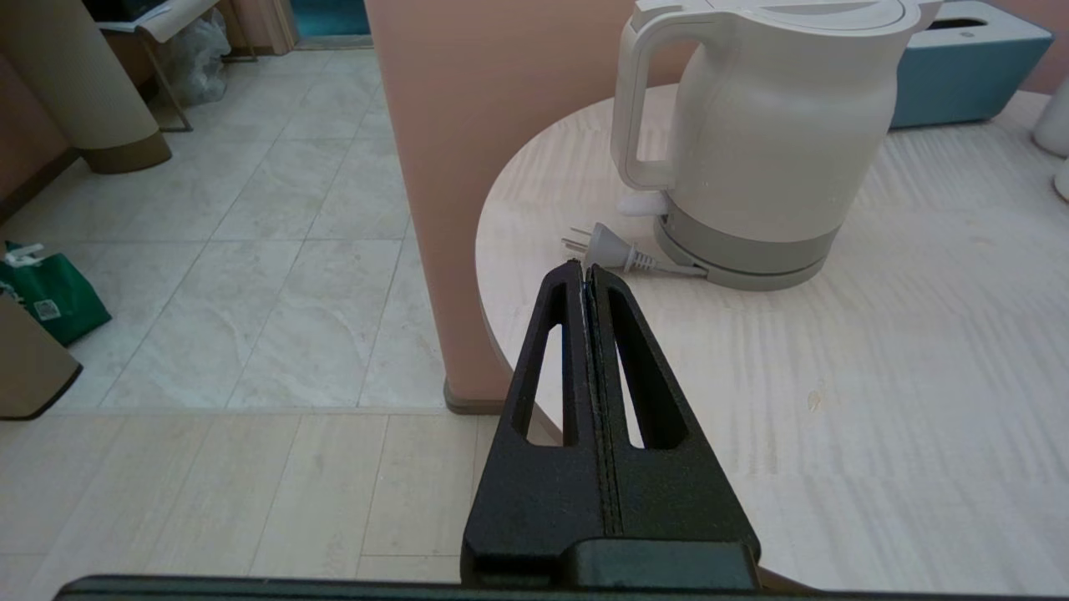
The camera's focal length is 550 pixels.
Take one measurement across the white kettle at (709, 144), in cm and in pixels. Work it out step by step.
Real span ≈ 17.4 cm
Opposite edges: (611, 144), (879, 144)
Span in the image = 879 - 611 = 268 px
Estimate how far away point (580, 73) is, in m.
0.687
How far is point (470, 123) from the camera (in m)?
0.740
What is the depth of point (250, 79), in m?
2.363
